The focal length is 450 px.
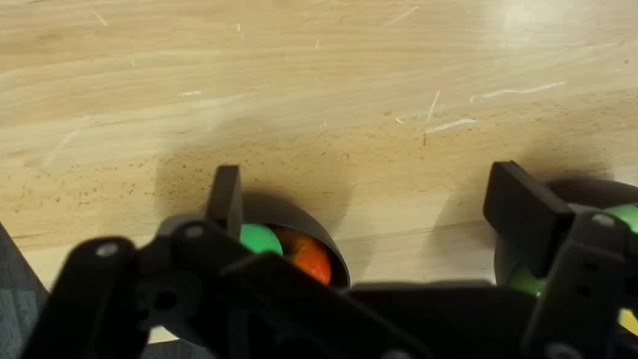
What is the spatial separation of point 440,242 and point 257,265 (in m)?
0.363

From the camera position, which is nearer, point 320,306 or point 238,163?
point 320,306

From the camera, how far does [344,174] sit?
1.237 ft

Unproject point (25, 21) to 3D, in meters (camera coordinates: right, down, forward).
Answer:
(-0.200, -0.108, 0.296)

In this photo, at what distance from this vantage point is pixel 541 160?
1.283ft

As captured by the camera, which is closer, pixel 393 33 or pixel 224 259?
pixel 224 259

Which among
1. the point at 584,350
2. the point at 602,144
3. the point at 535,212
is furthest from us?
the point at 602,144

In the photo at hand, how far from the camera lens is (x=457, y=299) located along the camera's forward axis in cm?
9.2

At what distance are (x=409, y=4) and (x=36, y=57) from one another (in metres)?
0.266

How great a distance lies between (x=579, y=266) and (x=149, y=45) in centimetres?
30.1

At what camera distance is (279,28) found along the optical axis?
0.312 m

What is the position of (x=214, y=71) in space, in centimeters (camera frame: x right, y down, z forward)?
(-7.7, -8.0, 32.4)

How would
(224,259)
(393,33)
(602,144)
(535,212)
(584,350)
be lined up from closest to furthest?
(584,350) → (224,259) → (535,212) → (393,33) → (602,144)

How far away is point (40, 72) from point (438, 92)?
0.295 m

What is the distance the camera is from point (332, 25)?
31.2 centimetres

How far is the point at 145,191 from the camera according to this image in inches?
14.69

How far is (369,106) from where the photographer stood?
34.6 cm

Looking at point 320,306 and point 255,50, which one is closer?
point 320,306

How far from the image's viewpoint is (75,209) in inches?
14.85

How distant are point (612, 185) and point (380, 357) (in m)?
0.411

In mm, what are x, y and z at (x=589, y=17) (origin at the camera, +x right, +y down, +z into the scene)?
(193, -116, 326)

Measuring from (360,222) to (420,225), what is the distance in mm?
56

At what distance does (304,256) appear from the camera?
1.241 feet
